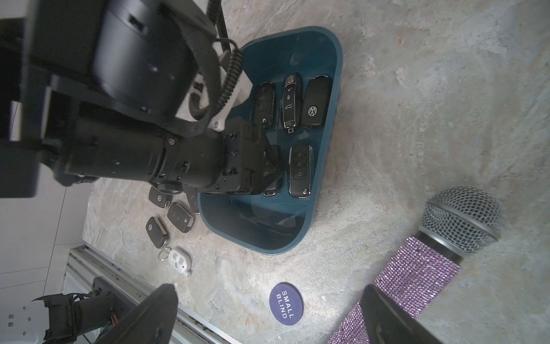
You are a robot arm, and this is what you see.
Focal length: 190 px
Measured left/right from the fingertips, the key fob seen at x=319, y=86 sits 0.067 m right.
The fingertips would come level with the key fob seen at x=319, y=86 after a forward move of 0.219 m.
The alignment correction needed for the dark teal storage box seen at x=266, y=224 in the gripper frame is 0.004 m left and 0.094 m down.
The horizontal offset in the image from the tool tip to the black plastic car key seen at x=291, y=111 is 0.030 m right.
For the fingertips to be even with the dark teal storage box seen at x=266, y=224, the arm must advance 0.166 m.
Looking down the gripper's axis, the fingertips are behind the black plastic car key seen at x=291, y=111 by 0.219 m.
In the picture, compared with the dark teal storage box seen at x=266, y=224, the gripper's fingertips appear lower.
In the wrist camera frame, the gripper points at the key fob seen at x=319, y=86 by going up.
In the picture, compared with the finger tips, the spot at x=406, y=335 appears lower.
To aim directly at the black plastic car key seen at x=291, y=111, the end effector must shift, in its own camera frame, up.
